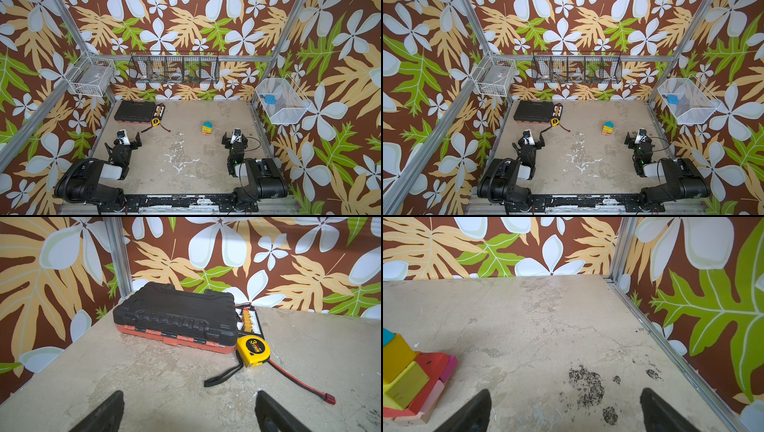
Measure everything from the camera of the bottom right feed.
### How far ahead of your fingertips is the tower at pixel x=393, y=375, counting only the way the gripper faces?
0.029 m

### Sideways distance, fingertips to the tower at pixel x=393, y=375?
Left 0.141 m

